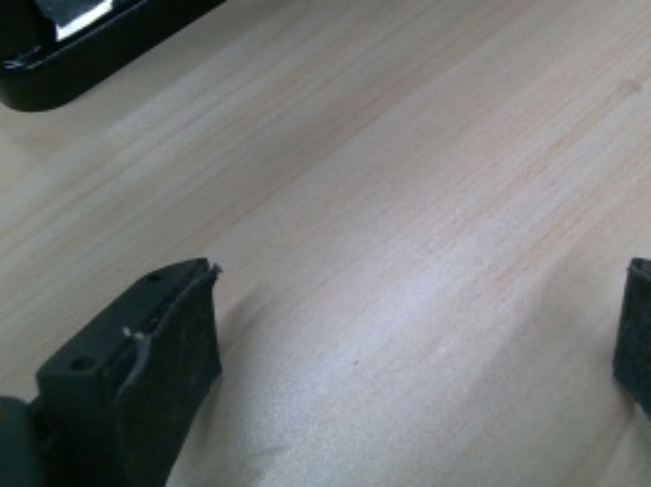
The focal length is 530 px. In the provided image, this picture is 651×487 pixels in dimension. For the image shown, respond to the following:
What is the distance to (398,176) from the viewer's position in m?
0.125

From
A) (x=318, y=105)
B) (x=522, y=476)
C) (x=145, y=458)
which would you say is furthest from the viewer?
(x=318, y=105)

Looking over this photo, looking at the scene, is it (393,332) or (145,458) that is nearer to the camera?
(145,458)

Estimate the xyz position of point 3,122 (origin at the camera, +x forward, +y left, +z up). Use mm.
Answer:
(140, 81, 30)

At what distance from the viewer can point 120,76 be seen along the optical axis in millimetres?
146

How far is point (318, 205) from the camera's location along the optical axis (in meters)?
0.122

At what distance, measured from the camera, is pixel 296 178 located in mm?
126

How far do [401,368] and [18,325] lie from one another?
0.256 feet

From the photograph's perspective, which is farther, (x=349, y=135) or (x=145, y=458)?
(x=349, y=135)

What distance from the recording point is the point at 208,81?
0.472ft

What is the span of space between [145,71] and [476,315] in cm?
10.8

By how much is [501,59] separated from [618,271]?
68mm

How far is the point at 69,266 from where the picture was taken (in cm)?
11.8

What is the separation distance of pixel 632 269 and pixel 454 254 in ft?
0.130

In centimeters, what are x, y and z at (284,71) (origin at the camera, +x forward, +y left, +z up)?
(14.4, 1.1, 4.6)

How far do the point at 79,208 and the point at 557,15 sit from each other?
0.139 m

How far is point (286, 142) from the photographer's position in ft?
0.433

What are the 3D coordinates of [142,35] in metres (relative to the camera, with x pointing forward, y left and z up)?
(0.147, 0.049, 0.056)

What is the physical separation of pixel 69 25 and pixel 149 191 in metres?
0.049

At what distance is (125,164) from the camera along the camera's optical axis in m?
0.131

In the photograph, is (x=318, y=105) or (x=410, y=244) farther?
(x=318, y=105)

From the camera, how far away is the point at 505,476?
9.1 cm

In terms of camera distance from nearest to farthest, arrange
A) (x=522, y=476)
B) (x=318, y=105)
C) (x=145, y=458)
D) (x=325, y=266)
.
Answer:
(x=145, y=458)
(x=522, y=476)
(x=325, y=266)
(x=318, y=105)
